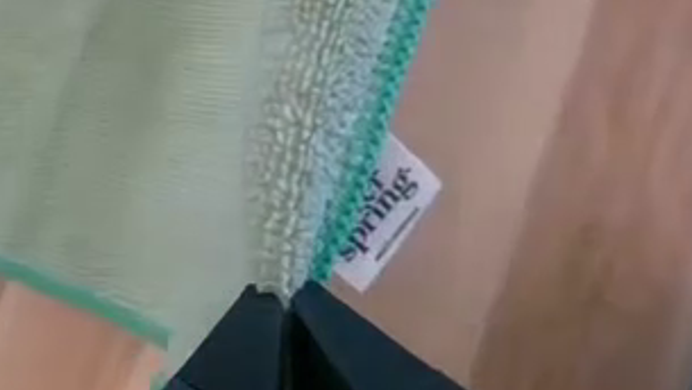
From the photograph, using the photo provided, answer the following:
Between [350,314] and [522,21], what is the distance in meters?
0.15

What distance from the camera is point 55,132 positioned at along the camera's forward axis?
8.09 inches

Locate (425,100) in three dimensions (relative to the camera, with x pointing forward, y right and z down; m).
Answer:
(0.218, 0.022, -0.027)

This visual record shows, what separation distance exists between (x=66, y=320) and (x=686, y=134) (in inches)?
7.19

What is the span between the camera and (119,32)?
21.1cm

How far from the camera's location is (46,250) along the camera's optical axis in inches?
7.94

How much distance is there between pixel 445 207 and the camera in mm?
216

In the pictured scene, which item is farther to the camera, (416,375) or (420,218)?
(420,218)

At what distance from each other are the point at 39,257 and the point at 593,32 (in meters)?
0.17

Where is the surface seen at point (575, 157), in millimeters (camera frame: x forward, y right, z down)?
(221, 63, -11)

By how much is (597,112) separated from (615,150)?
0.039 feet

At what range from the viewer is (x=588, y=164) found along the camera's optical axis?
221mm

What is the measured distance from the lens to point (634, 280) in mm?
219

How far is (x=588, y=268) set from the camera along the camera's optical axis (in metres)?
0.22

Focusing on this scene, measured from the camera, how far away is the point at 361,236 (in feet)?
0.69

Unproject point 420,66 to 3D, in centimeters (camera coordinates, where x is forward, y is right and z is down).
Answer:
(22.0, 2.0, -3.7)

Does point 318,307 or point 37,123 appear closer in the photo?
point 318,307

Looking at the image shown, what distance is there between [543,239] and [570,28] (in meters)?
0.06

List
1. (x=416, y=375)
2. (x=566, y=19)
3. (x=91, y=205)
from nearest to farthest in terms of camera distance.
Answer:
(x=416, y=375) → (x=91, y=205) → (x=566, y=19)

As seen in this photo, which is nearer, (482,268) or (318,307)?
(318,307)

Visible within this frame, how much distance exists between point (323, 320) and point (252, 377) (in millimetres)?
19

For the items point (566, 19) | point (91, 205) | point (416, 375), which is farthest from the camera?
point (566, 19)

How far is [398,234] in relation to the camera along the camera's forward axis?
213 mm
